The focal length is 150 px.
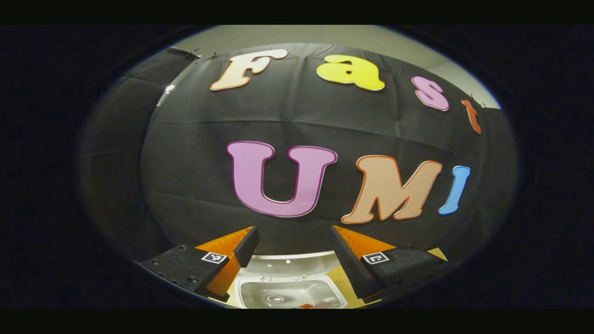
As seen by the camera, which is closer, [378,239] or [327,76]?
[327,76]

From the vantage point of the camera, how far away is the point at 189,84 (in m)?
0.37

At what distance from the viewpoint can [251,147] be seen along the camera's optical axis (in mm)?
400

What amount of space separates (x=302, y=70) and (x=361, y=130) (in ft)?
0.88

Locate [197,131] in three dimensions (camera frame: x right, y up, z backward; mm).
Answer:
(-338, 142, -401)

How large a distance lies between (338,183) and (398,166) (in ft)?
0.64

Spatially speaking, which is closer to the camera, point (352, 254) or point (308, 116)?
point (352, 254)

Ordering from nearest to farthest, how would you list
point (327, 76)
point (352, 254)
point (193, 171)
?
point (352, 254) < point (327, 76) < point (193, 171)

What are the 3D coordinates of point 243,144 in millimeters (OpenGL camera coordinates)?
(-155, 78, -400)

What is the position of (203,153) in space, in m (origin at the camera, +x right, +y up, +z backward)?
(-0.311, 0.058, -0.412)

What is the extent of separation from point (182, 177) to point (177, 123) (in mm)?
236

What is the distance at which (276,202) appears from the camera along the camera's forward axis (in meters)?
0.43

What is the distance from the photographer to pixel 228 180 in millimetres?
424

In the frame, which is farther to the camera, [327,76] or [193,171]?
[193,171]

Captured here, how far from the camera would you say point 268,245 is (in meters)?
0.46

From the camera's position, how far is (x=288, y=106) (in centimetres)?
36.7

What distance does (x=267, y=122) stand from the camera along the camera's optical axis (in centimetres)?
38.1

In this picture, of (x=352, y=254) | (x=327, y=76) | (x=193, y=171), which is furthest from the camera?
(x=193, y=171)

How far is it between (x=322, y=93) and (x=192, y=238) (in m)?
0.81

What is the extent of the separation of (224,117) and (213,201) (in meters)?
0.32

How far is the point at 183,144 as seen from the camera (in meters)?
0.40

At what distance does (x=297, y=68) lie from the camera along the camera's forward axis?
0.35m
